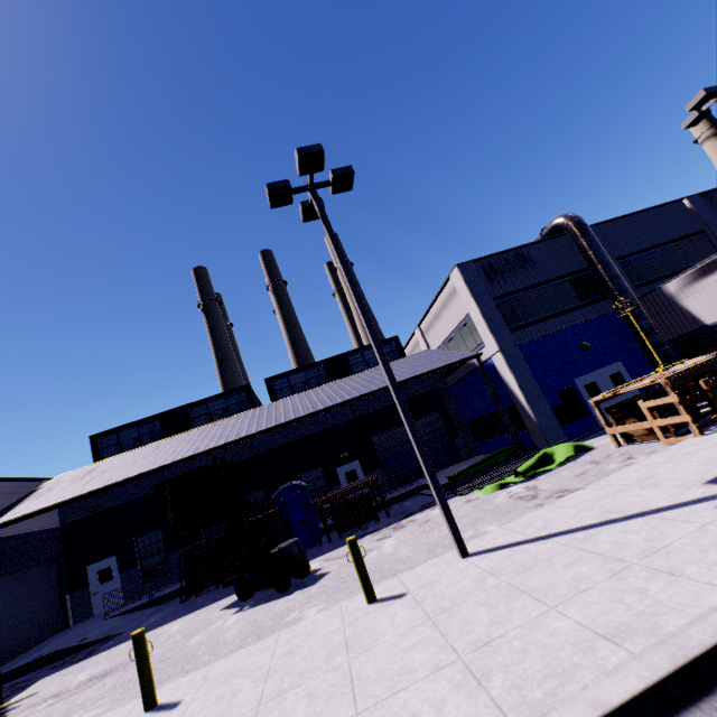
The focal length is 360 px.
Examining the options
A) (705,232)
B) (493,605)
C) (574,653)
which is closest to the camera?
(574,653)

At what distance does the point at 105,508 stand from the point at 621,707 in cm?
2463

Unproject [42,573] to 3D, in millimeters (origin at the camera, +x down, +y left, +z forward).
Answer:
(10734, 15835, 17938)

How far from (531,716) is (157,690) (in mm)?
7099

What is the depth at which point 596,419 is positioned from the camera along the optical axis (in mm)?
17125

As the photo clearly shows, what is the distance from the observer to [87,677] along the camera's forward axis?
32.3ft

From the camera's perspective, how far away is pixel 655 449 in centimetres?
1006

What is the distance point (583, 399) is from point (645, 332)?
15.0 ft

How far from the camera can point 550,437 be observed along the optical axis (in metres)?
16.3

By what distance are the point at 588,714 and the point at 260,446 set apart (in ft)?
69.0

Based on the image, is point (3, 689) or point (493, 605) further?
point (3, 689)

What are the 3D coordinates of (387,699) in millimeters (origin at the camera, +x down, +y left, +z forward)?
(3784, -317, 3977)

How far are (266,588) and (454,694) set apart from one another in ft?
28.9

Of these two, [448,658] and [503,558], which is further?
[503,558]

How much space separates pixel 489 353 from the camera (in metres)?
18.8

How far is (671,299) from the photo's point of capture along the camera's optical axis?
675 inches

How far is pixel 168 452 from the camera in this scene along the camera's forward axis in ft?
59.1

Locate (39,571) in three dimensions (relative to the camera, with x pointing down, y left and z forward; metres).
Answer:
(10.61, 15.85, 17.83)

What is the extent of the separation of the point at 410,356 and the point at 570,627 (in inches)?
814

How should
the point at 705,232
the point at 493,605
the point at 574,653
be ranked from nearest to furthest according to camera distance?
the point at 574,653, the point at 493,605, the point at 705,232

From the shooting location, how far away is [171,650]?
9.27 meters

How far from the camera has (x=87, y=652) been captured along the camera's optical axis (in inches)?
505

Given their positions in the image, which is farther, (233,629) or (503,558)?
(233,629)
